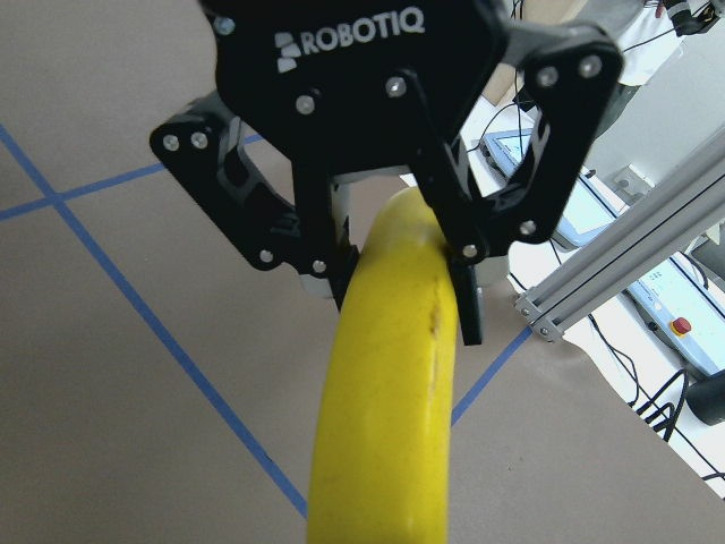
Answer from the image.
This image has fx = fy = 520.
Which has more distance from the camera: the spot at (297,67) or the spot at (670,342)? the spot at (670,342)
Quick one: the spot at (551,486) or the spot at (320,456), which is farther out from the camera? the spot at (551,486)
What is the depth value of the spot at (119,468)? around 37.7 centimeters
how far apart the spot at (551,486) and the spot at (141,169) around 53.3 centimeters
